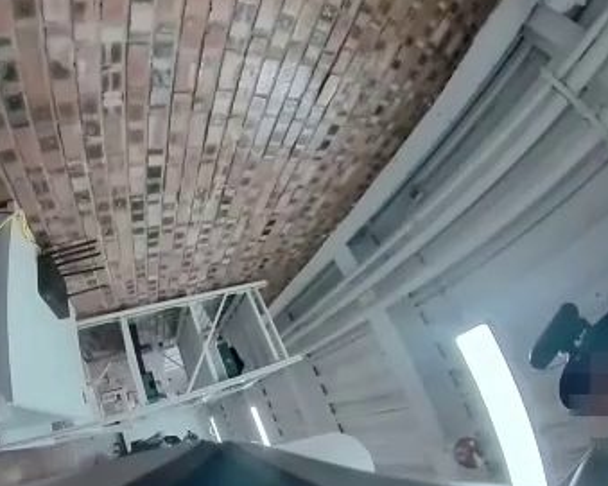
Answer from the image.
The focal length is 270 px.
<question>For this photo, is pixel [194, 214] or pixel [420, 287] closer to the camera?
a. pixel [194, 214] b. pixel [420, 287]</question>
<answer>a</answer>
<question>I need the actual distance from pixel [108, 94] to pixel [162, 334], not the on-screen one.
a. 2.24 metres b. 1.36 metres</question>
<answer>a</answer>
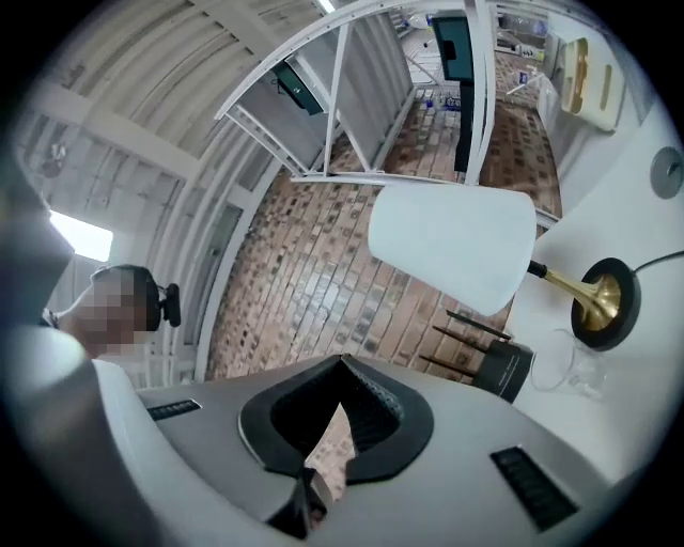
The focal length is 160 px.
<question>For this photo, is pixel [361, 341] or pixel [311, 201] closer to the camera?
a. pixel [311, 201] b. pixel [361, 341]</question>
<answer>b</answer>
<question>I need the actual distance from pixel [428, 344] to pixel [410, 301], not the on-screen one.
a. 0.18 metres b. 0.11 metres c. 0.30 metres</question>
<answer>a</answer>
